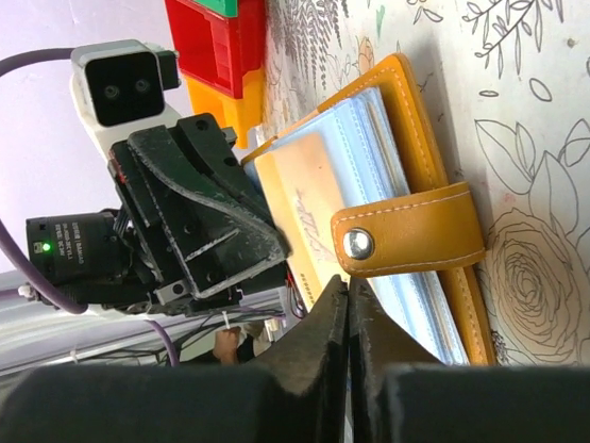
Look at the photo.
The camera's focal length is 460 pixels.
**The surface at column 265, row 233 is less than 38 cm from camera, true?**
Yes

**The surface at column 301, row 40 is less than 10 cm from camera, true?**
No

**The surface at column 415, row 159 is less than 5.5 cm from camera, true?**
No

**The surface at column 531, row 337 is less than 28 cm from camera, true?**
Yes

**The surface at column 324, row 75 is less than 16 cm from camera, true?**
No

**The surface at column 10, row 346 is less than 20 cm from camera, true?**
No

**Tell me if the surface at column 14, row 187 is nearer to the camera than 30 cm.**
No

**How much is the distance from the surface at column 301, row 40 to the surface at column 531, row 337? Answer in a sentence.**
It's about 23.2 cm.

